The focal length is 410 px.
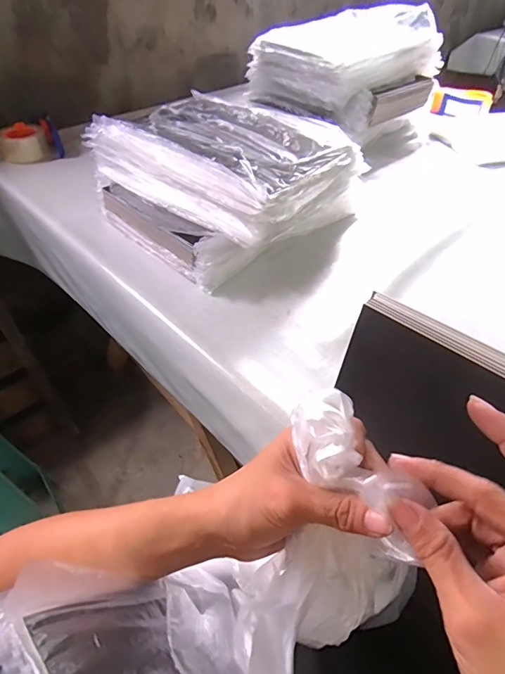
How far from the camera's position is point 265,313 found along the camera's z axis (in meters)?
0.594

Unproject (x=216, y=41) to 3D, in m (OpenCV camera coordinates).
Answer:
(-0.112, -0.918, 1.272)

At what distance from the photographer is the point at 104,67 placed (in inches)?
44.17

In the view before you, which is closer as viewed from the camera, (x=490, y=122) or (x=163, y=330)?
(x=163, y=330)

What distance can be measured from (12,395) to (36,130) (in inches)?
28.92

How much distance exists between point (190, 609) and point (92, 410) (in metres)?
1.226

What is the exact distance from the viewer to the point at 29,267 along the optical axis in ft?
3.653

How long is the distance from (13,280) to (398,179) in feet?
3.298

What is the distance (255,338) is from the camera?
0.561 meters

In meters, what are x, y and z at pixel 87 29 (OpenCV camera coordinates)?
(-0.418, -0.780, 1.039)

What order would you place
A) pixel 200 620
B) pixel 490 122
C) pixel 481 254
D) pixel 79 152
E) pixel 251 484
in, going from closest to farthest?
pixel 251 484 < pixel 200 620 < pixel 481 254 < pixel 79 152 < pixel 490 122

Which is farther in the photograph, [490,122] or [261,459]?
[490,122]

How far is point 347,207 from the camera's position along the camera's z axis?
0.772m

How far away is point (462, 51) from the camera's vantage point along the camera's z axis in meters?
2.022

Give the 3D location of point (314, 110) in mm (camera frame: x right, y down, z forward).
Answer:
(142, -522, 943)

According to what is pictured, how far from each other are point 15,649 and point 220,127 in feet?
2.524

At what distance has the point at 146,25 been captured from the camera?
3.685 ft

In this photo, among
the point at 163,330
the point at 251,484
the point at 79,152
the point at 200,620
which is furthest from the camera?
the point at 79,152

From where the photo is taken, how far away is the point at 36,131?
0.905 metres

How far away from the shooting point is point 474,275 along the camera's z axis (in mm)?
671

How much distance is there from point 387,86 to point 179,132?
538mm

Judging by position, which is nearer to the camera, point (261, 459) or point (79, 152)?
point (261, 459)

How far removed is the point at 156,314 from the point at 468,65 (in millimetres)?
2297
